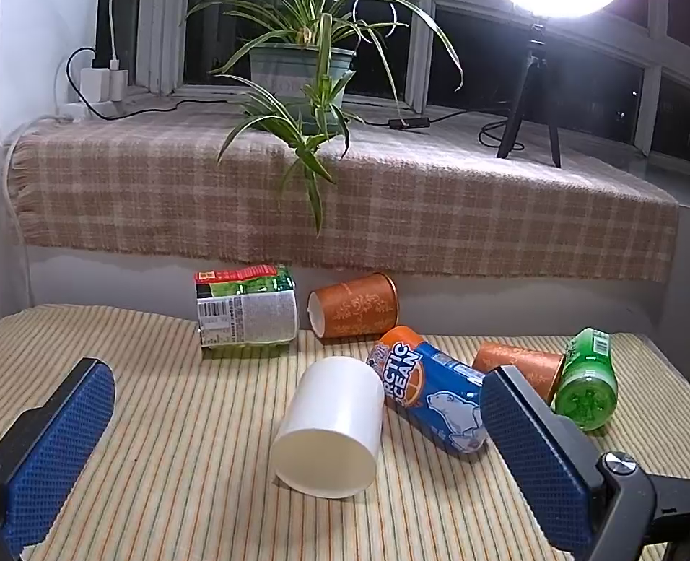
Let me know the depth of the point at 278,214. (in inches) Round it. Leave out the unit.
18
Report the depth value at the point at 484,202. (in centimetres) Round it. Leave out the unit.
49
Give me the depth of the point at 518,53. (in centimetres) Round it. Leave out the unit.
113
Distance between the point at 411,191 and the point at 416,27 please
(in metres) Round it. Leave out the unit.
0.83
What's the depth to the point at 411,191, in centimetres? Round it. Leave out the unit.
47
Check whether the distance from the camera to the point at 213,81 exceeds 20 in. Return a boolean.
true
